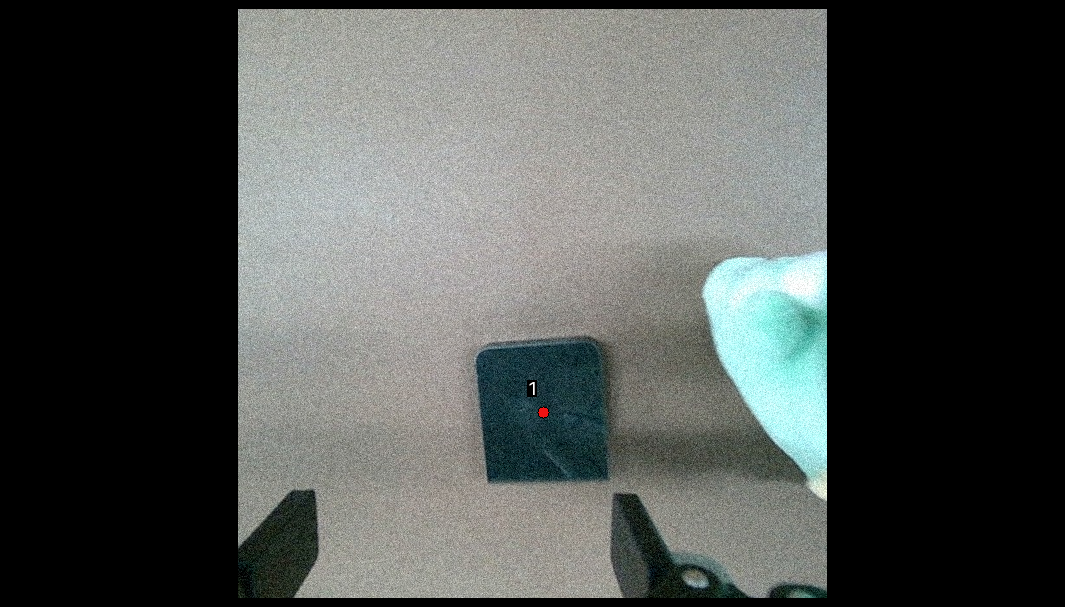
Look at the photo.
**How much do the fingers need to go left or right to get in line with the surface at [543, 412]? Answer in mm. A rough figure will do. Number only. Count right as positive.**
36

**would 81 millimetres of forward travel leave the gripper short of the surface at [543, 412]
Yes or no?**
yes

